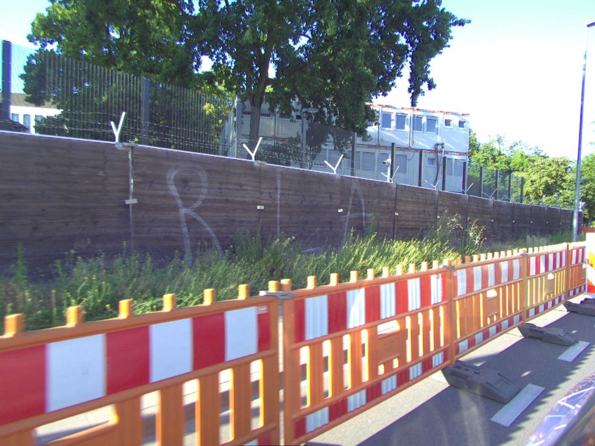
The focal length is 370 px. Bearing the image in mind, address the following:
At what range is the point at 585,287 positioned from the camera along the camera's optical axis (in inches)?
287

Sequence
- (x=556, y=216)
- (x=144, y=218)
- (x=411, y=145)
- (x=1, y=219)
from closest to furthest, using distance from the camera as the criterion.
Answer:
1. (x=1, y=219)
2. (x=144, y=218)
3. (x=556, y=216)
4. (x=411, y=145)

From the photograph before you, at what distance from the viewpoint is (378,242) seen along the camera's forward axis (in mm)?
8714

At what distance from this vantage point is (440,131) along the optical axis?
27.0 metres

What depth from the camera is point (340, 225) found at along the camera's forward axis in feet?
29.7

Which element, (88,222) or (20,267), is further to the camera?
(88,222)

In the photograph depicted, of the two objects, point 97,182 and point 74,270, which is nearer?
point 74,270

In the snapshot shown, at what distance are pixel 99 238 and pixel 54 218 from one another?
2.09ft

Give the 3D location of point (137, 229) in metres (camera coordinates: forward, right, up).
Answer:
(5.58, -2.49, -0.09)

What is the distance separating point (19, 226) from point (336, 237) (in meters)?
6.29

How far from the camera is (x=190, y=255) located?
20.3 feet

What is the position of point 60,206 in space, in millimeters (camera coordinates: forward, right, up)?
(4859, -3243, 223)

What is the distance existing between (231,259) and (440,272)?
528 cm

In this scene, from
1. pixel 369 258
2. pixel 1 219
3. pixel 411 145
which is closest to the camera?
pixel 1 219

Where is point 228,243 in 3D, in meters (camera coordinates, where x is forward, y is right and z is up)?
(6.76, -1.27, -0.37)

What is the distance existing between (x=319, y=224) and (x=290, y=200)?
3.38 ft

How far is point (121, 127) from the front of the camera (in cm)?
534

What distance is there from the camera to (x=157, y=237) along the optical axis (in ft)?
19.1

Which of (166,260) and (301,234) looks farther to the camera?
(301,234)

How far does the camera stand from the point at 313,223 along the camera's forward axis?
8.34 metres

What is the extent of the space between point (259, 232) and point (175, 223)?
181 centimetres

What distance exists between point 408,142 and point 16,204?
25130mm

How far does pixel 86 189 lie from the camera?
5.08m
